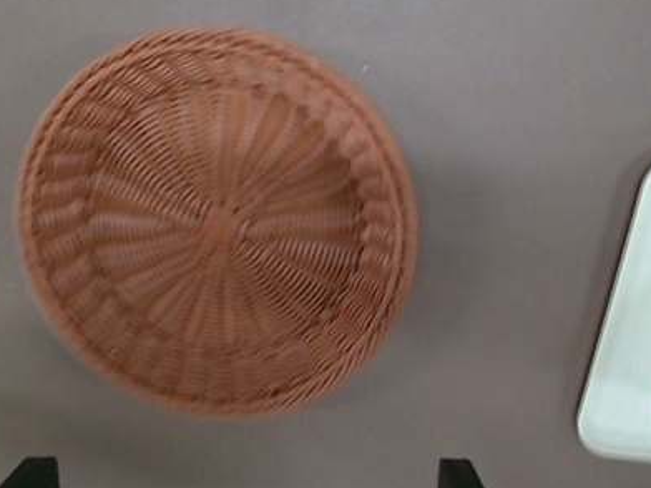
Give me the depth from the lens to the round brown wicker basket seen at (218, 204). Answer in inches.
19.9in.
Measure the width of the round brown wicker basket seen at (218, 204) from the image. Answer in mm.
290mm.
